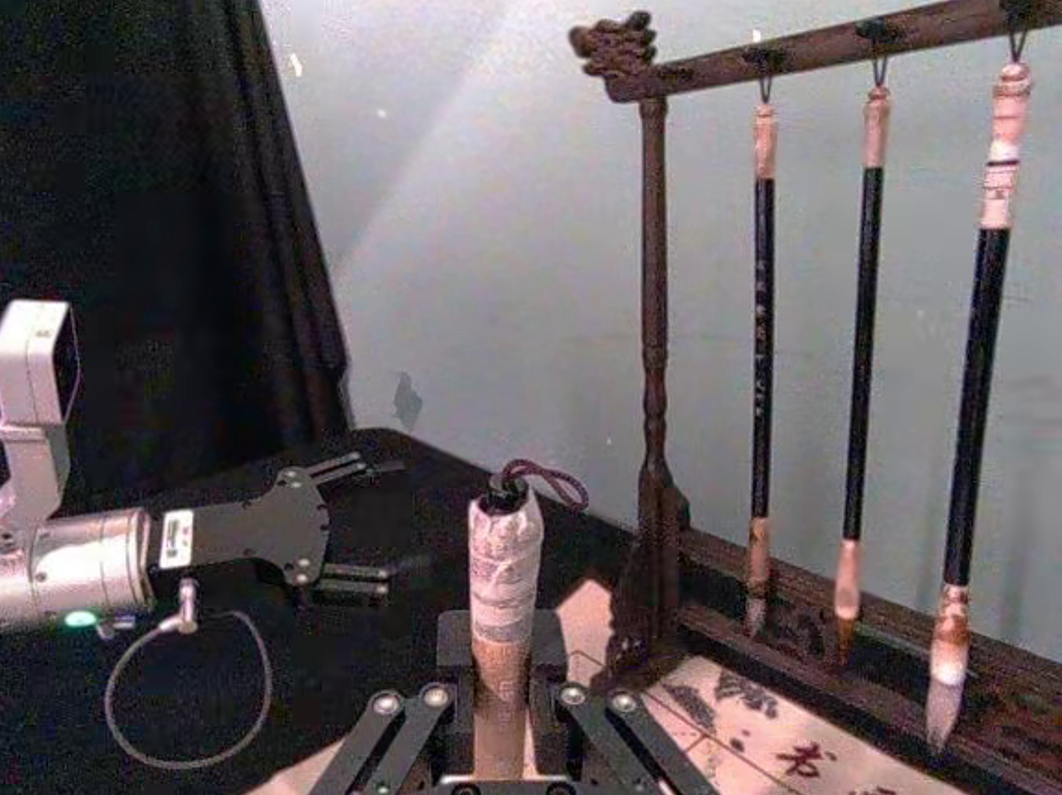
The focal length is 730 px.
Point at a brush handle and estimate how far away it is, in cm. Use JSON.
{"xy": [1011, 95], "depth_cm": 22.4}
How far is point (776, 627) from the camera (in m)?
0.364
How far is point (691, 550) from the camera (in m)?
0.394
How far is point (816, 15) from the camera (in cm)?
38.6
